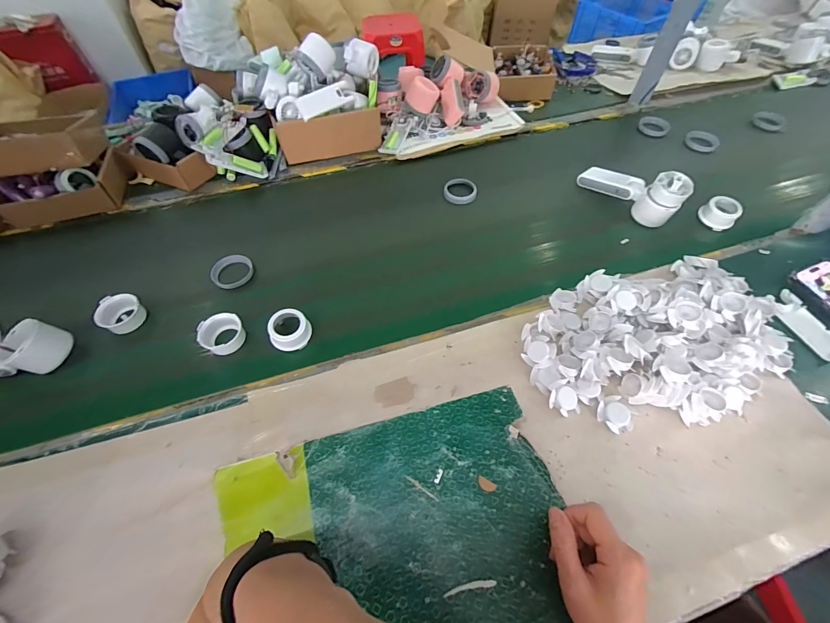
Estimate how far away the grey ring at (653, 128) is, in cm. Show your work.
Edges: (637, 123), (669, 130)
True size ~ 7.0 cm
Size in pixels = sqrt((669 - 637)**2 + (130 - 123)**2) = 33 px
Focal length ~ 360 px
Distance from the camera = focal length * true size / size in pixels = 360 * 7.0 / 33 = 76.4 cm
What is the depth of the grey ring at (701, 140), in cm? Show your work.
Edges: (684, 138), (719, 146)
True size ~ 7.4 cm
Size in pixels = sqrt((719 - 684)**2 + (146 - 138)**2) = 36 px
Distance from the camera = focal length * true size / size in pixels = 360 * 7.4 / 36 = 74.0 cm
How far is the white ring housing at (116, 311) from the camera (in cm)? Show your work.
Edges: (93, 314), (147, 314)
True size ~ 7.7 cm
Size in pixels = 147 - 93 = 54 px
Distance from the camera = focal length * true size / size in pixels = 360 * 7.7 / 54 = 51.3 cm
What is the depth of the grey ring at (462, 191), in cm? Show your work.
Edges: (443, 191), (477, 191)
True size ~ 6.4 cm
Size in pixels = 477 - 443 = 34 px
Distance from the camera = focal length * true size / size in pixels = 360 * 6.4 / 34 = 67.8 cm
